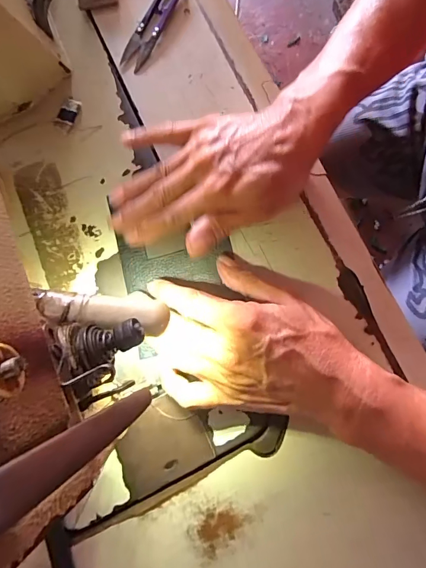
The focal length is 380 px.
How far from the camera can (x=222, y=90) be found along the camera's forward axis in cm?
30.5

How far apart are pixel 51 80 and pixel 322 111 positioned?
0.789 ft

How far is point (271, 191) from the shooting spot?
0.251m

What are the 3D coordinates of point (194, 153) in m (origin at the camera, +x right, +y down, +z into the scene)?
(-0.013, -0.099, 0.267)

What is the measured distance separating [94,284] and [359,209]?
89.2 cm

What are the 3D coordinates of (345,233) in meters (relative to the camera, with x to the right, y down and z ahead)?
(0.115, -0.046, 0.313)

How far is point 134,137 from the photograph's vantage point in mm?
297

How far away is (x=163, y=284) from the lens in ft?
0.953

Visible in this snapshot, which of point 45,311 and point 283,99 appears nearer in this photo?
point 45,311

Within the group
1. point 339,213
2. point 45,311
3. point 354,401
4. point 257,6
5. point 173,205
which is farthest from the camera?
point 257,6

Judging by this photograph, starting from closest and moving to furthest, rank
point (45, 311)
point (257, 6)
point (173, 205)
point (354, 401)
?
point (45, 311)
point (354, 401)
point (173, 205)
point (257, 6)

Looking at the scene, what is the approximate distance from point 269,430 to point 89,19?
1.268 ft

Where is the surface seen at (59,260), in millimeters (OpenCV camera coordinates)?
(-123, -25, 326)

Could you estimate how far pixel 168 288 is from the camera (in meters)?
0.284

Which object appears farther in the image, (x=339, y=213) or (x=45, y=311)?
(x=339, y=213)

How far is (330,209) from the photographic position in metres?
0.313

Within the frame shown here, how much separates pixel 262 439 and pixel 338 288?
12.1 centimetres

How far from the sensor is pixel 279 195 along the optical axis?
0.840 ft

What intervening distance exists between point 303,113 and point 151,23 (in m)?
0.179

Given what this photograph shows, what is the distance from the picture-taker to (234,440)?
30.2 cm

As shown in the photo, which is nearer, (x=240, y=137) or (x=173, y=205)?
(x=240, y=137)

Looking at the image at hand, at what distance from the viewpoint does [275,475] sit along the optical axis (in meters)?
0.298

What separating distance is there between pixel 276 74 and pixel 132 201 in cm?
96.8
